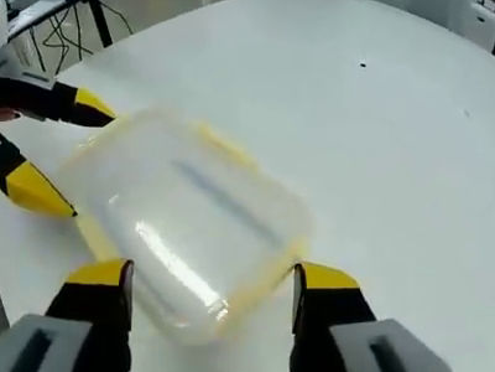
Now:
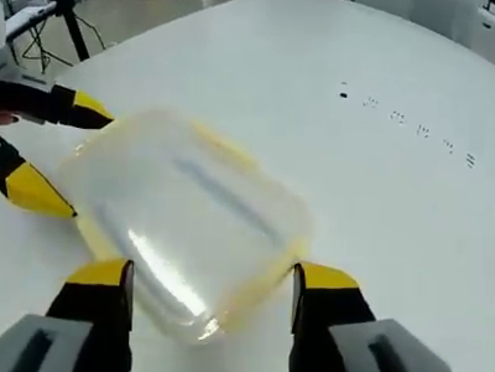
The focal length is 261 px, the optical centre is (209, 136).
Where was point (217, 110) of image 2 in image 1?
[263, 76]
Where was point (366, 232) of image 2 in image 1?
[397, 158]
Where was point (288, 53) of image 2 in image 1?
[310, 36]
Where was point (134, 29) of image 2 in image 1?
[136, 26]
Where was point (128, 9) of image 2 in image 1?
[127, 7]
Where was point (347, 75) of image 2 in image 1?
[360, 53]
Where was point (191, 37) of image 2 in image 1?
[220, 23]
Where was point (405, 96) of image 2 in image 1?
[409, 70]
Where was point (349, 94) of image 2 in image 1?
[365, 67]
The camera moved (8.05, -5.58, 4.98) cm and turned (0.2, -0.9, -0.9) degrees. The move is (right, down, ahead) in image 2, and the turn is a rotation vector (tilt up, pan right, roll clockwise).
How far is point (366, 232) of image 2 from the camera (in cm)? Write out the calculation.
Match in image 1: (397, 158)
Lens distortion: too large to triangulate
Depth ≈ 18.9 cm
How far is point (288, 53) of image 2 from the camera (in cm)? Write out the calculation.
Match in image 1: (310, 36)
Lens distortion: too large to triangulate
Depth ≈ 43.8 cm
